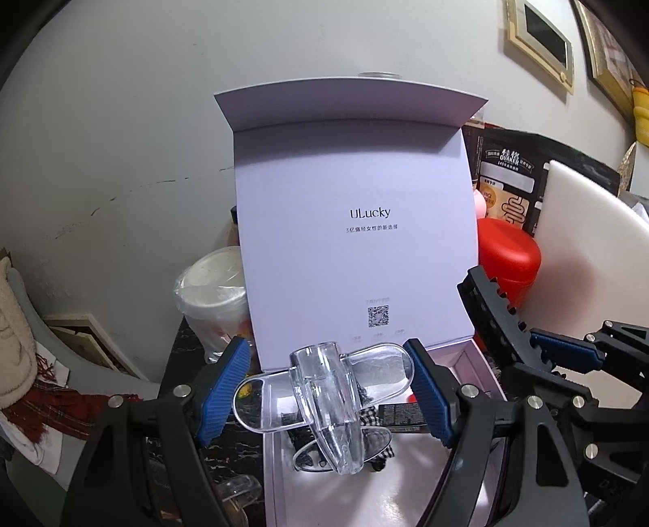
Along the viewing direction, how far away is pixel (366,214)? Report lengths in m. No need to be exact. About 0.20 metres.
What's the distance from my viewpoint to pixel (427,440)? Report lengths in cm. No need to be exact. It's about 20 centimetres away.
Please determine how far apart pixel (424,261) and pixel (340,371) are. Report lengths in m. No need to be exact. Approximately 0.16 metres.
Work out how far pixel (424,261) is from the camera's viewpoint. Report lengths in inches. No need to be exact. Maybe 8 inches.
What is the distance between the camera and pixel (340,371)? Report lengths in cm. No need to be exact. Estimated at 9 centimetres.
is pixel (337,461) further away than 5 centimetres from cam yes
